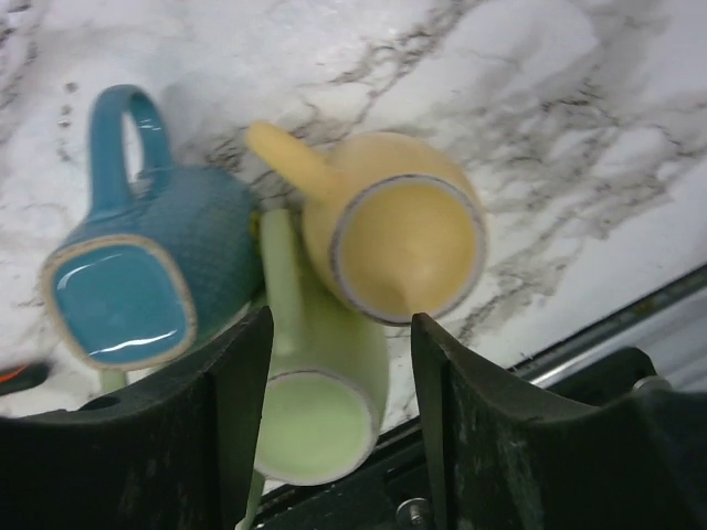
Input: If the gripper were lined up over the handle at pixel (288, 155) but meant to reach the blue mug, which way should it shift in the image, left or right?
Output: left
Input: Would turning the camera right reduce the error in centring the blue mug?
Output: no
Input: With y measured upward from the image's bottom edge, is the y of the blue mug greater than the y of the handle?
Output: no
